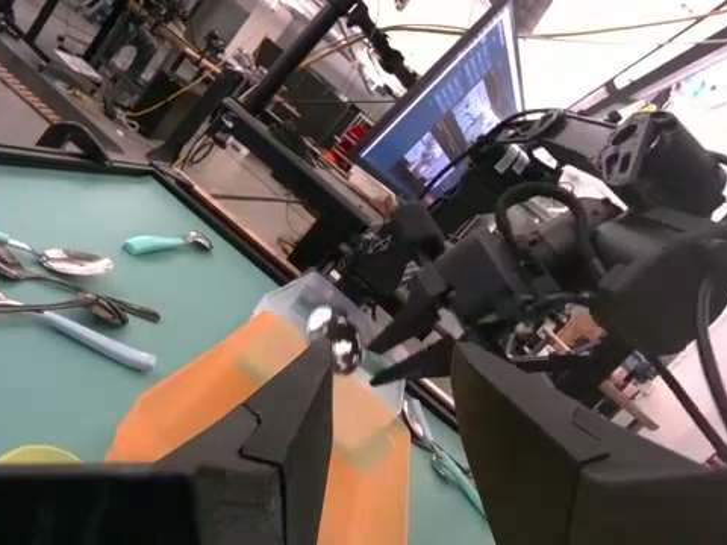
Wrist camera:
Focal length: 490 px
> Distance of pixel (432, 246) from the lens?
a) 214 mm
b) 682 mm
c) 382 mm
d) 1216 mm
c
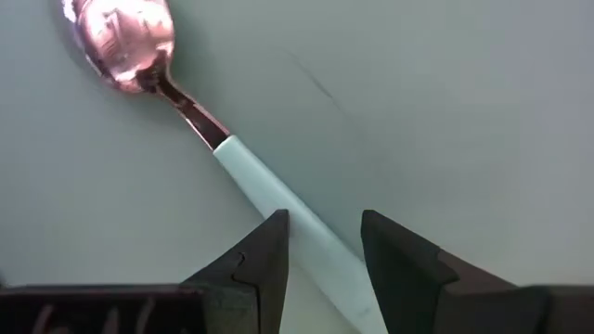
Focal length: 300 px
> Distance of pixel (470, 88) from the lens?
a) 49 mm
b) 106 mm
b
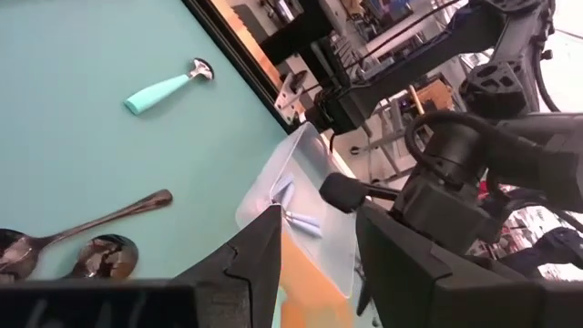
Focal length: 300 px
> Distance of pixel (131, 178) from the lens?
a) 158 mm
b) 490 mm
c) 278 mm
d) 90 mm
c
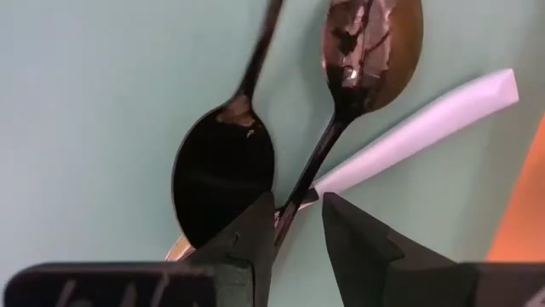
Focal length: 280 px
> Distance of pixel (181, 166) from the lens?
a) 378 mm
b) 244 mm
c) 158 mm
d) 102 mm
d
